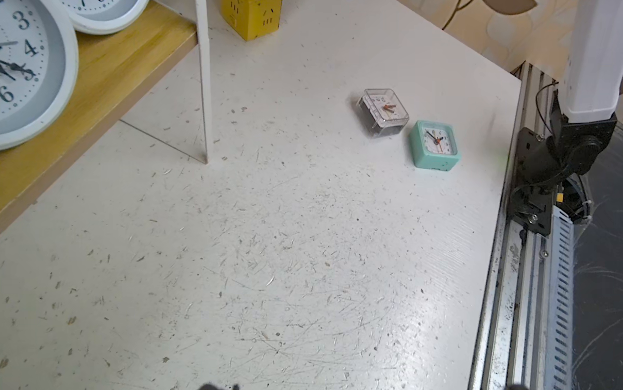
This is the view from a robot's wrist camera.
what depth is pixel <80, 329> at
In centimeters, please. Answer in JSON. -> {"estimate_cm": 31.0}
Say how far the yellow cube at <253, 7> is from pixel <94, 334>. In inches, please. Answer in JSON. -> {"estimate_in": 15.4}
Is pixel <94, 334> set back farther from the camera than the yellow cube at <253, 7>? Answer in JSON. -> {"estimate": false}
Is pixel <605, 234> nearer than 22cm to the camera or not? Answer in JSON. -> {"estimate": false}
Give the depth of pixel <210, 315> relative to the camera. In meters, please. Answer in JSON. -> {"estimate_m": 0.331}
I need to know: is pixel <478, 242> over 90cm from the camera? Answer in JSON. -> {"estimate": false}
